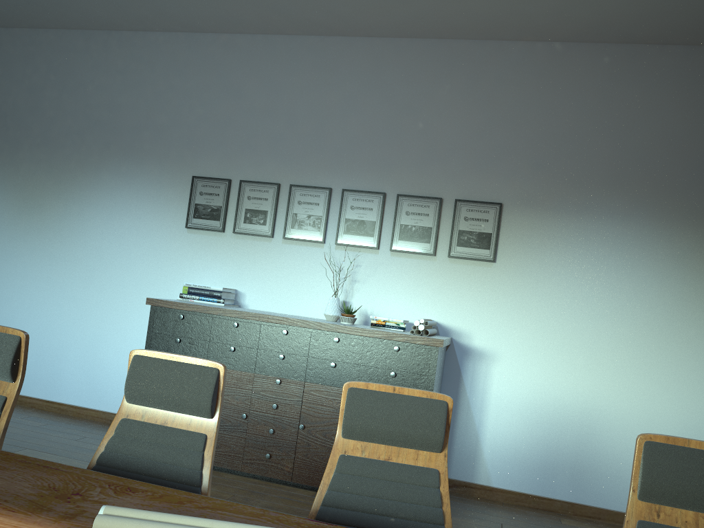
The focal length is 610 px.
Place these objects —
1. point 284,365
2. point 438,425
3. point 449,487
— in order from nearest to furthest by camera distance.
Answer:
1. point 438,425
2. point 284,365
3. point 449,487

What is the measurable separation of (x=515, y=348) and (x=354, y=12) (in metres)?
2.99

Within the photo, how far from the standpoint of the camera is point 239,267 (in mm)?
5458

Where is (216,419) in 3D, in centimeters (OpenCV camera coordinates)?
(-49, 46, 220)

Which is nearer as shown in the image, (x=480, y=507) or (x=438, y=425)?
(x=438, y=425)

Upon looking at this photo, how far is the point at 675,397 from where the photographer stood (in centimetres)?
459

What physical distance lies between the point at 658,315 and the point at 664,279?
282 millimetres

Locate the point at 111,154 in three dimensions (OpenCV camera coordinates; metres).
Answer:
(-2.30, -1.32, 5.82)

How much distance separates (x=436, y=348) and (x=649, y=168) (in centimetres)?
222

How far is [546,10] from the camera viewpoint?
446cm

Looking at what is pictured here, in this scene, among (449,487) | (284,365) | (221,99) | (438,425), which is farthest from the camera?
(221,99)

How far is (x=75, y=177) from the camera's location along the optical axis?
590 cm

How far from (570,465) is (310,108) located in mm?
3677

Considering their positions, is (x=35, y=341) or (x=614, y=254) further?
(x=35, y=341)

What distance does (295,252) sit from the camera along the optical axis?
534 centimetres

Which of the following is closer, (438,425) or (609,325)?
(438,425)

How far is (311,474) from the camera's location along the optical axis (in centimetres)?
445

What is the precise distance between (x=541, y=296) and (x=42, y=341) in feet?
15.2

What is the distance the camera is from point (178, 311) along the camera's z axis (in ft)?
15.6

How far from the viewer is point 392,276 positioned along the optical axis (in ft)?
16.8

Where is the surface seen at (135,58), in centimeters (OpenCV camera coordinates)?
(-207, -223, 581)

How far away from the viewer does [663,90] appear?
4.72 metres

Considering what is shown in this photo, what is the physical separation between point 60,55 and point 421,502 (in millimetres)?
5876
